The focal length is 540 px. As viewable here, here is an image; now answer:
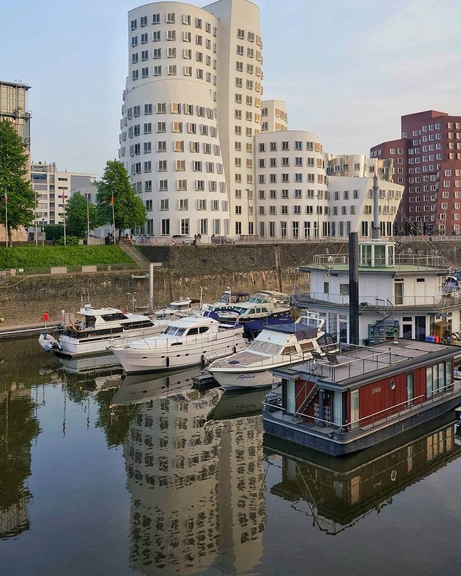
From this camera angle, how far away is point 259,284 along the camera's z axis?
7743cm

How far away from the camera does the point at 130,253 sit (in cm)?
7008

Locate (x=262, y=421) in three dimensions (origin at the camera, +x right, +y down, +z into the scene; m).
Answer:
(1.63, 6.85, 27.96)

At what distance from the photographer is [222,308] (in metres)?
52.6

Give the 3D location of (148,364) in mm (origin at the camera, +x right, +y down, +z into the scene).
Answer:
(-5610, 5199, 37144)

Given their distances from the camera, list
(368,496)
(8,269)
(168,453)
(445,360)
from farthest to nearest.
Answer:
1. (8,269)
2. (445,360)
3. (168,453)
4. (368,496)

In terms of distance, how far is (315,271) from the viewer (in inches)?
1598

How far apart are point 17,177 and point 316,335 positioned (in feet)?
147

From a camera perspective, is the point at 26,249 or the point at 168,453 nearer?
the point at 168,453

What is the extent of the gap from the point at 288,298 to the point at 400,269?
27.3m

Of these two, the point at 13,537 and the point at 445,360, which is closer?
the point at 13,537

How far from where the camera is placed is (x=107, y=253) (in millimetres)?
68147

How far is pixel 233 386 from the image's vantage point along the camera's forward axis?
105 feet

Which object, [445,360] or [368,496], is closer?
[368,496]

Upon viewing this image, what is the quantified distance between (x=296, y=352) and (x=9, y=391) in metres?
17.8

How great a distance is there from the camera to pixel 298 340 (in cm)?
3381

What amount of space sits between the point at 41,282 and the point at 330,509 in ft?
143

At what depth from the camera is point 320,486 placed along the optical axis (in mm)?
20981

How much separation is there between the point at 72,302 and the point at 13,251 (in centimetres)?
997

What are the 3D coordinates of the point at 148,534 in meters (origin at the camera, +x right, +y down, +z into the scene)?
(-2.59, 7.81, 17.37)

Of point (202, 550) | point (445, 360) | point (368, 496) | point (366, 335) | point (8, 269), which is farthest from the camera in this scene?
point (8, 269)

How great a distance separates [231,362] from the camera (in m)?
32.1

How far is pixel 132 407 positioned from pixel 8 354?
17.4m
